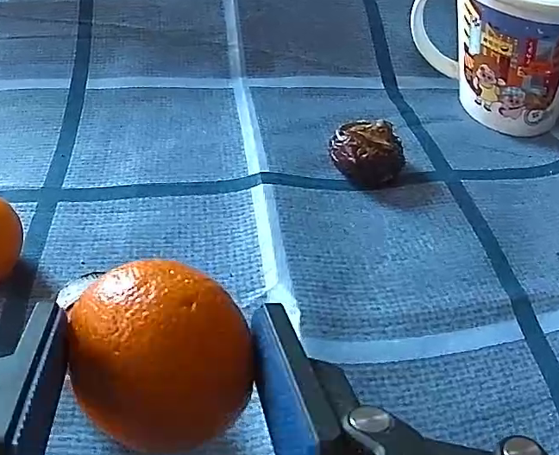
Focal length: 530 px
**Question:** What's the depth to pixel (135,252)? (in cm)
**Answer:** 21.8

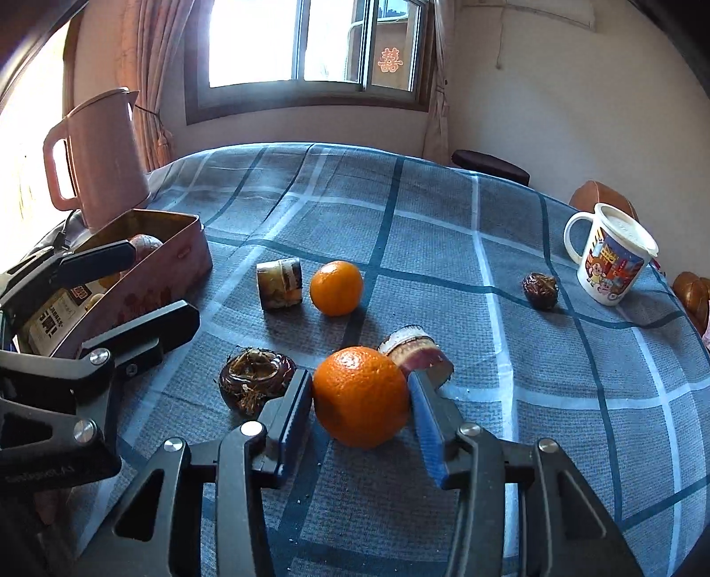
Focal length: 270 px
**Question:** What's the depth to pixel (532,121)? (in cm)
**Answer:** 145.6

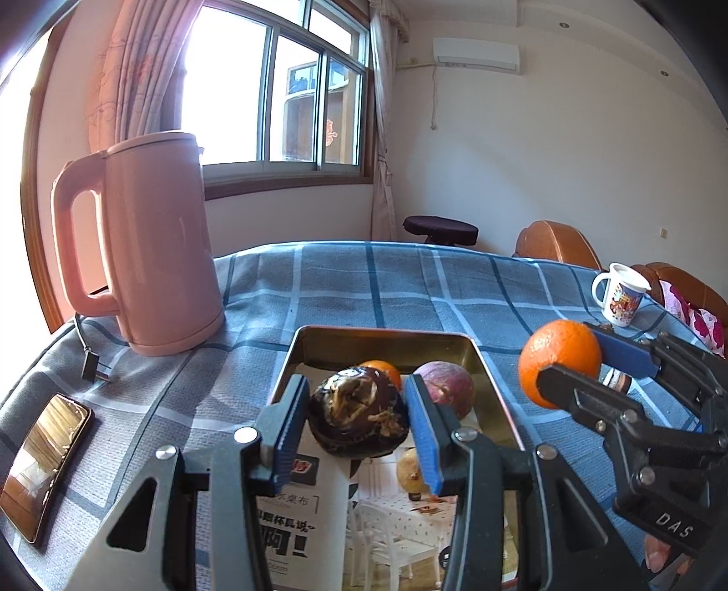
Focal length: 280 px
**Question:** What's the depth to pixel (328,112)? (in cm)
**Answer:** 162.6

